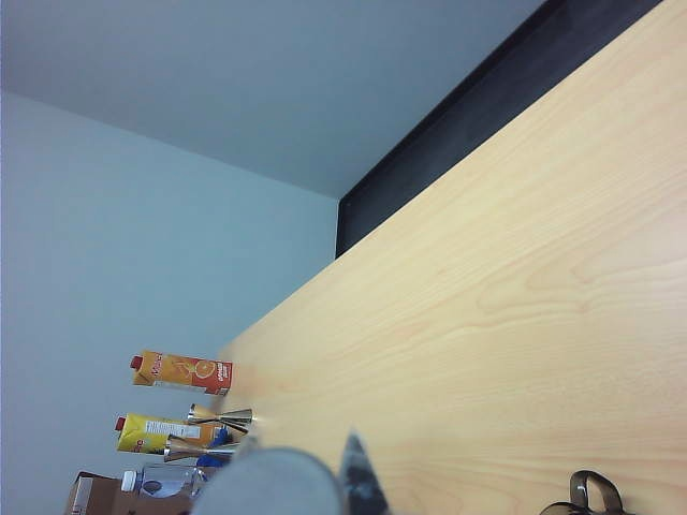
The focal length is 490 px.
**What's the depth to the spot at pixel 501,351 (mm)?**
About 461 millimeters.

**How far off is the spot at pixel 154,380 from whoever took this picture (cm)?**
About 125.0 centimeters.

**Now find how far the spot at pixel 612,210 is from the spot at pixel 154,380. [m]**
About 1.167 meters.

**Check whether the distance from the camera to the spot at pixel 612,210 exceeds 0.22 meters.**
Yes.

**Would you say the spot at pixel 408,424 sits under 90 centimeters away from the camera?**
Yes.

